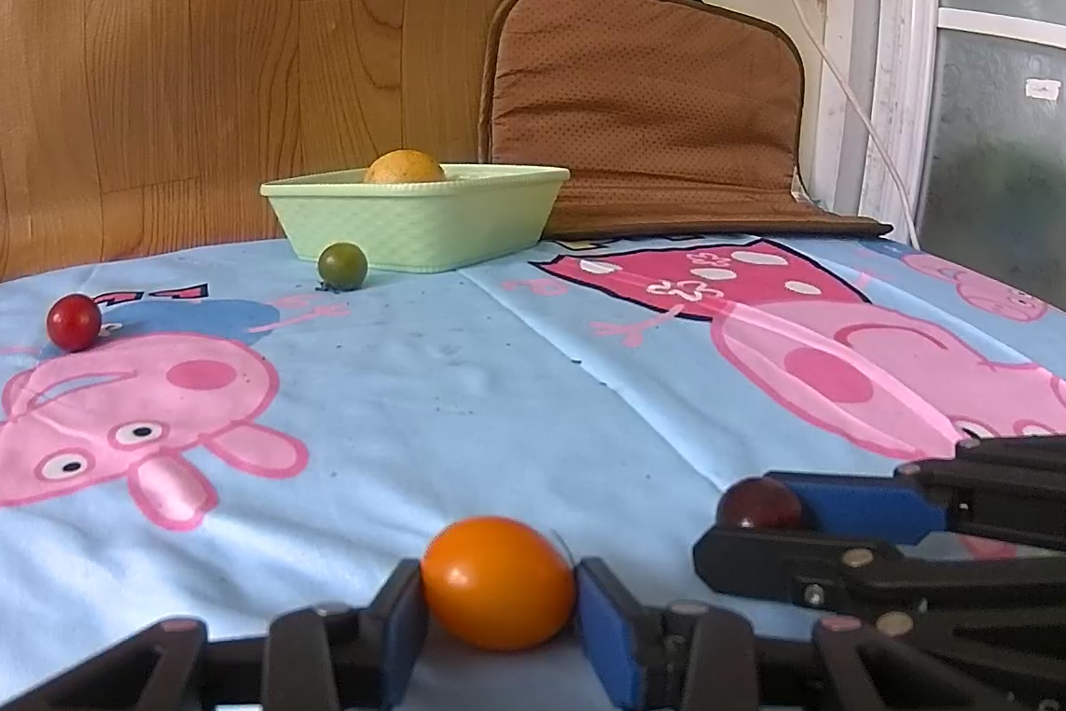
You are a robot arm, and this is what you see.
> Using a camera frame where z increases straight out from the lens, is the z value of the orange tomato at 501,590 larger than that of the green tomato at 340,265?
no
> If a lamp at the camera lit two equally pale objects, which would get more light, the orange tomato at 501,590 or the red tomato at 76,316?
the orange tomato
> Would shifting the orange tomato at 501,590 a little to the right in the picture bring it closer to the red tomato at 76,316 there?
no
> A sideways reach starts at the green tomato at 340,265 and ends at the red tomato at 76,316. Which image direction is that, right or left?
left
> With y measured upward from the image's bottom edge, is the y of the orange tomato at 501,590 greater than the y of the red tomato at 76,316?
no
> If this photo were mirrored by mistake, on which side of the green tomato at 340,265 would the orange tomato at 501,590 appear, left or right?
left
